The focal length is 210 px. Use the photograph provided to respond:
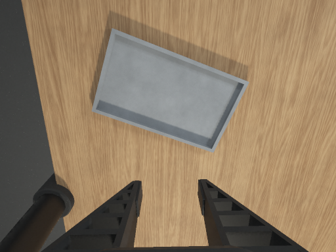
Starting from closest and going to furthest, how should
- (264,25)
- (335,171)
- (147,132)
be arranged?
(264,25) → (147,132) → (335,171)

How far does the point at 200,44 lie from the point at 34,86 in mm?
1279

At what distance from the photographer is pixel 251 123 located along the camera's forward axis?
1.419 feet

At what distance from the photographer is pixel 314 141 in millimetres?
446

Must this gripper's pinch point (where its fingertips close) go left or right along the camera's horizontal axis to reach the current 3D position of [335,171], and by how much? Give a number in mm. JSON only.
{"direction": "right", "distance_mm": 381}

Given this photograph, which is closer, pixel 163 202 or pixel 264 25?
pixel 264 25

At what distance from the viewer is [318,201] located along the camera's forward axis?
1.654ft

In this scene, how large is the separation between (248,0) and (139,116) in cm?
28.5

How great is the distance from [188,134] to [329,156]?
1.047ft

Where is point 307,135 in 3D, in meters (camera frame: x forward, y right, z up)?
(0.441, 0.296, -0.020)

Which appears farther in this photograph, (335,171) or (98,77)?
(335,171)

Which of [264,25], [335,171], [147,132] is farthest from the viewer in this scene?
[335,171]

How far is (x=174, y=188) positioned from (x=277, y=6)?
0.416m

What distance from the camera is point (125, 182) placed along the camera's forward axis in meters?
0.487

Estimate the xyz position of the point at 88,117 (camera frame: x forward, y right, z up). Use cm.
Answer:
(43.0, -16.5, 1.8)

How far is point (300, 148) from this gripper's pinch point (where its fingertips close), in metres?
0.434

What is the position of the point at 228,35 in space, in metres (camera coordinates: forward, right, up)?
(0.372, 0.109, 0.162)

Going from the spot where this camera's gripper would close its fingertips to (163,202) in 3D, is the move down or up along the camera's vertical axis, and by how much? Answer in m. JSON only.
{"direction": "down", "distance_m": 0.149}

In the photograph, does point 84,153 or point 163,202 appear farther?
point 163,202

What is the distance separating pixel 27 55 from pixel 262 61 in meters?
1.343

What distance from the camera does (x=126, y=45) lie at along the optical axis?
0.377 m

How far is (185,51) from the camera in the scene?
382 mm

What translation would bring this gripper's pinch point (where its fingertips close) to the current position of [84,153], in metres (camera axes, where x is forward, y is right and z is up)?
(0.333, -0.187, -0.022)

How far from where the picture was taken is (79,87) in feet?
1.337

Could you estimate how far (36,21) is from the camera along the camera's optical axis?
14.40 inches

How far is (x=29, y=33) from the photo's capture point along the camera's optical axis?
0.373 m

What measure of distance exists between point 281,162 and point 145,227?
368 millimetres
